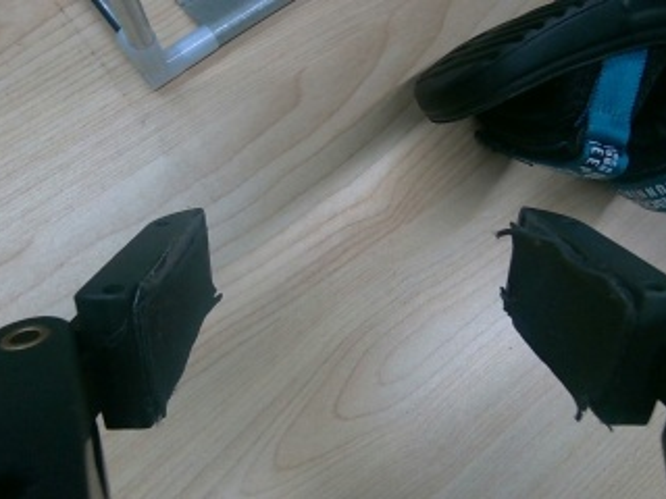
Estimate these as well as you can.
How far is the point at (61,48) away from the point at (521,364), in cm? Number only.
24.2
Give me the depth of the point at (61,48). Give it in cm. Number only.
19.7
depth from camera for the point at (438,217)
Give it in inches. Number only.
7.7
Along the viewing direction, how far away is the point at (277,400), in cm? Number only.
17.4
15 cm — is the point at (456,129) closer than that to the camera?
no
